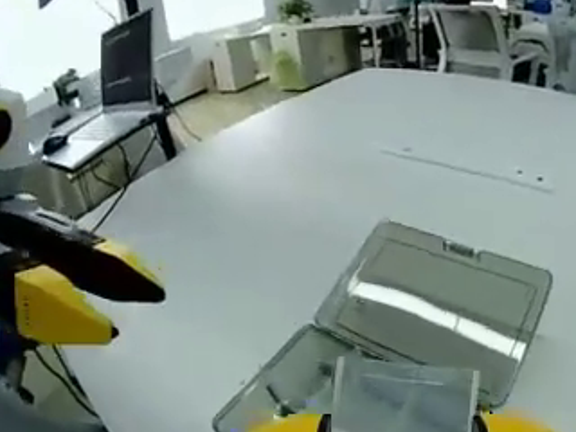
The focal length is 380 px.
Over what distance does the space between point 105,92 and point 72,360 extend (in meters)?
0.868

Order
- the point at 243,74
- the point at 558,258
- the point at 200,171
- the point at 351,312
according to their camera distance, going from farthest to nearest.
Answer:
the point at 243,74, the point at 200,171, the point at 558,258, the point at 351,312

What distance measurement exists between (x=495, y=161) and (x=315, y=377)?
47.4cm

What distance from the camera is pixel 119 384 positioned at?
0.346 metres

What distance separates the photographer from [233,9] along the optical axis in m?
4.803

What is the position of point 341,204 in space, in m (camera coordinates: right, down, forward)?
(0.075, -0.017, 0.533)

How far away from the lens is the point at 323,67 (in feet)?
13.505

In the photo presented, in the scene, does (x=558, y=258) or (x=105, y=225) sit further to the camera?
(x=105, y=225)

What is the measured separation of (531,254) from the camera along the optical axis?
14.13 inches

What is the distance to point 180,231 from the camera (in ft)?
1.872

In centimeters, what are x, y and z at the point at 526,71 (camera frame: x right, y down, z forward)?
(134.5, -91.0, 181.3)

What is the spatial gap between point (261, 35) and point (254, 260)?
15.134 feet

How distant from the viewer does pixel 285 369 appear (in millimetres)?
280

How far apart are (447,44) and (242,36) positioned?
318.3 cm

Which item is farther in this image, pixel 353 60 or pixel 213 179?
pixel 353 60

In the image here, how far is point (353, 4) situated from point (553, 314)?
684.7 cm

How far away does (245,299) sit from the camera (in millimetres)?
411

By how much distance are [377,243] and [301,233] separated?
169mm

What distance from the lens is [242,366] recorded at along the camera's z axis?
1.100 feet

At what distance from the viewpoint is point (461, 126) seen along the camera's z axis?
27.28 inches

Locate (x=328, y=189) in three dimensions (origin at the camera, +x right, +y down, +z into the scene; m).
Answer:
(0.061, -0.040, 0.575)

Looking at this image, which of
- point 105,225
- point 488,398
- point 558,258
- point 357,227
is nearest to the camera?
point 488,398

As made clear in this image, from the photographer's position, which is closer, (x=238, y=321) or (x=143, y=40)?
(x=238, y=321)
